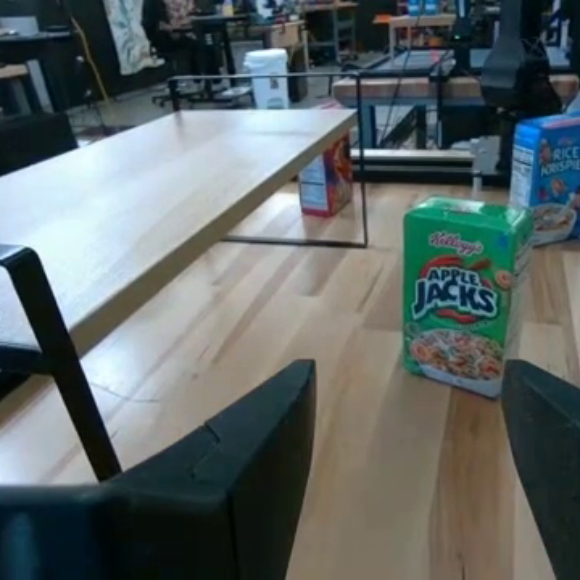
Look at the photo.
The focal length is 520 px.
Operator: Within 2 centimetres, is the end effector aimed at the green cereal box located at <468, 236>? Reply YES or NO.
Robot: NO
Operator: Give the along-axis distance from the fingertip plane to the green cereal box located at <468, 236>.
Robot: 20.3 centimetres
